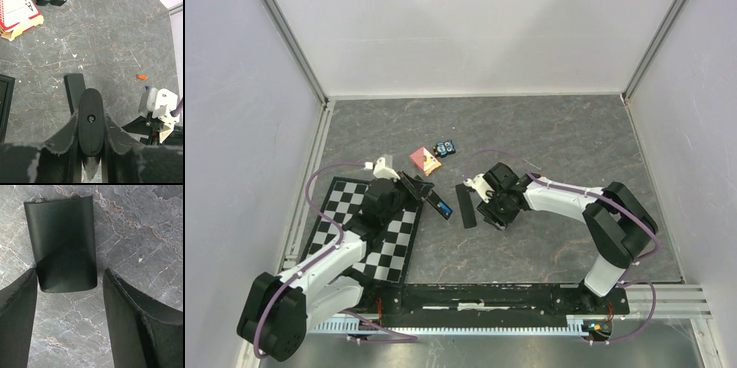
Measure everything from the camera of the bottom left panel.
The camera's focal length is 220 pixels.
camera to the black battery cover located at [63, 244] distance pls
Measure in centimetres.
13.0
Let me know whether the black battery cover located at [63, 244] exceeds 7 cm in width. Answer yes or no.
No.
